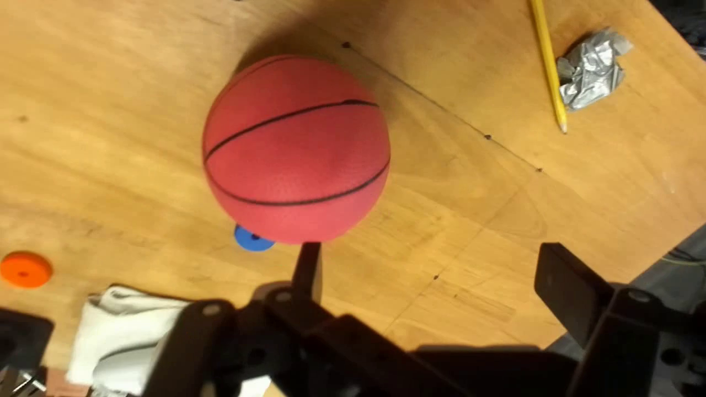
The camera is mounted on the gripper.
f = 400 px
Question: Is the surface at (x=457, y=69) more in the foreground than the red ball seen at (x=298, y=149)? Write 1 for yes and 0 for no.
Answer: 0

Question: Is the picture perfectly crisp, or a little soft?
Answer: A little soft and grainy

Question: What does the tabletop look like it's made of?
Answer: Wood

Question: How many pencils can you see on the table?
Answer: There is one pencil.

